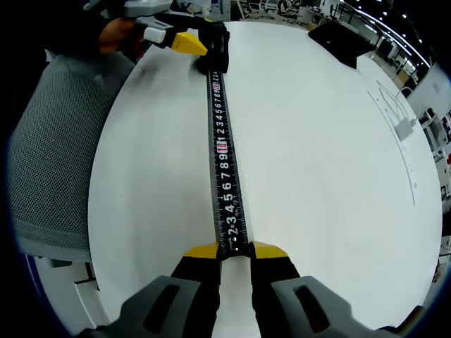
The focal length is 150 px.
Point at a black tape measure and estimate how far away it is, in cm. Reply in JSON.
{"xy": [227, 201], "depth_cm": 12.3}
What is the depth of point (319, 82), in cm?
20.4
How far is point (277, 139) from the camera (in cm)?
16.0
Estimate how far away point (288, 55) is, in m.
0.237
